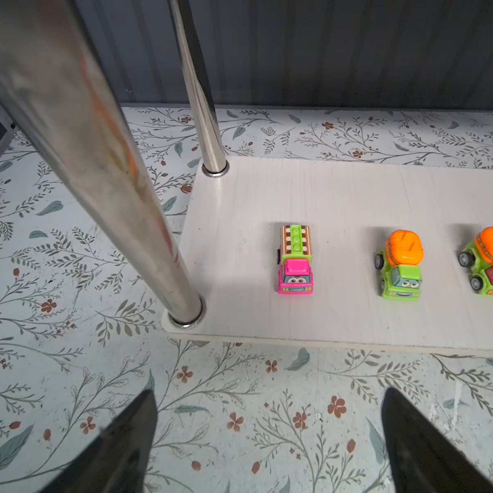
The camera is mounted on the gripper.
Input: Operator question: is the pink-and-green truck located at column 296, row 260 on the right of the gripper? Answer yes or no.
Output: yes
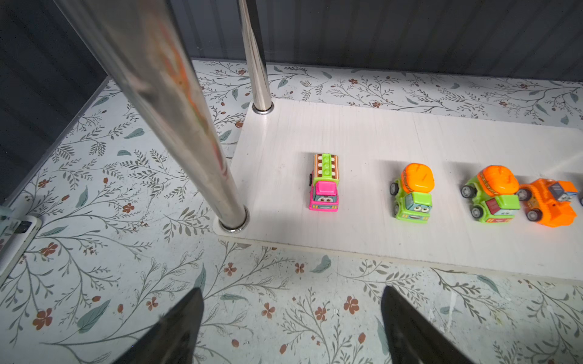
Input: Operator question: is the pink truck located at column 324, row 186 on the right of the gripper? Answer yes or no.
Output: yes
